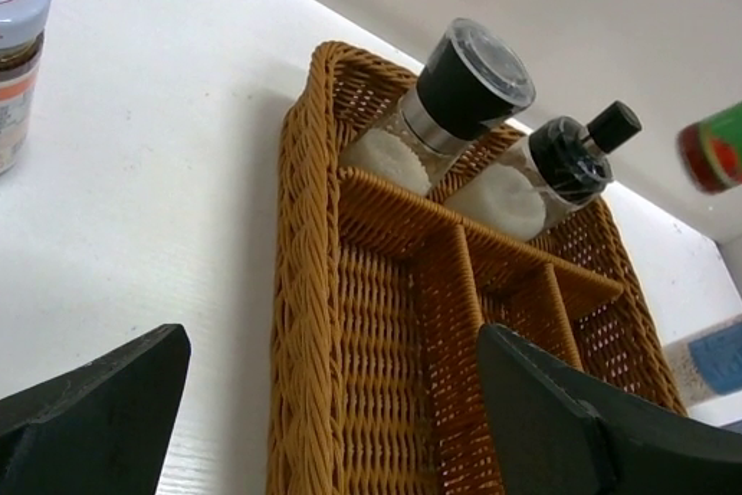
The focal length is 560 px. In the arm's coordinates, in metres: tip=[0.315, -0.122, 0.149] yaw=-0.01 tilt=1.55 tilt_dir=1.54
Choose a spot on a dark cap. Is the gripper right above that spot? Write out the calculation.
Dark cap: pixel (614, 124)
Where the gripper would land: (161, 478)
Gap right in the picture ≈ 0.191 m
Gap up in the picture ≈ 0.206 m
Picture right, in the arm's axes = (cos(yaw), sin(yaw)) = (cos(-0.01), sin(-0.01)) = (1.000, -0.010)
Picture up, in the arm's axes = (-sin(yaw), cos(yaw)) = (0.010, 1.000)
Move = gap right × picture right + gap up × picture up = 0.191 × (1.000, -0.010) + 0.206 × (0.010, 1.000) = (0.193, 0.204) m
Target = tip + move = (0.315, -0.122) + (0.193, 0.204) = (0.508, 0.082) m
Length of the move = √(0.193² + 0.204²) = 0.281 m
Lined up (within 0.02 m)? 0.281 ≥ 0.02, so no
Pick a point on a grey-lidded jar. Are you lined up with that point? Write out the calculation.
Grey-lidded jar: pixel (475, 84)
Where the gripper would land: (161, 478)
Gap right in the picture ≈ 0.081 m
Gap up in the picture ≈ 0.175 m
Picture right, in the arm's axes = (cos(yaw), sin(yaw)) = (cos(-0.01), sin(-0.01)) = (1.000, -0.010)
Picture up, in the arm's axes = (-sin(yaw), cos(yaw)) = (0.010, 1.000)
Move = gap right × picture right + gap up × picture up = 0.081 × (1.000, -0.010) + 0.175 × (0.010, 1.000) = (0.083, 0.174) m
Target = tip + move = (0.315, -0.122) + (0.083, 0.174) = (0.398, 0.052) m
Length of the move = √(0.083² + 0.174²) = 0.193 m
Lined up (within 0.02 m)? 0.193 ≥ 0.02, so no
